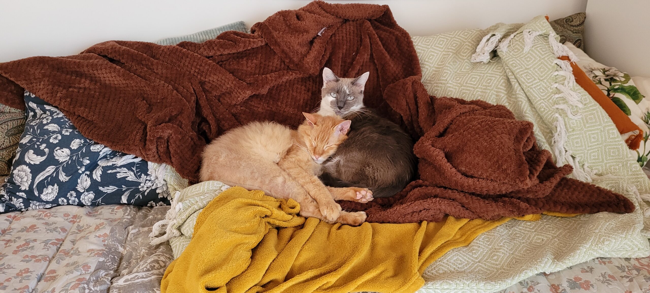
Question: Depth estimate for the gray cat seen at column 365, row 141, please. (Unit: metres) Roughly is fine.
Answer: 1.05 metres

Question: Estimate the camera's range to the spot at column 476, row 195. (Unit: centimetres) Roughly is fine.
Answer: 96 centimetres

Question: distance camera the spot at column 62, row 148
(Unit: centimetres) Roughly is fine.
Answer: 105 centimetres

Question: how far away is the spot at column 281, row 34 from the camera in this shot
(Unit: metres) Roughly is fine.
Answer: 1.19 metres

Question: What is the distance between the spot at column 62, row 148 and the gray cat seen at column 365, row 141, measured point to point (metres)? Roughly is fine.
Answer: 0.75 metres

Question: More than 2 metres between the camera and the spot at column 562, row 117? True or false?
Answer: false

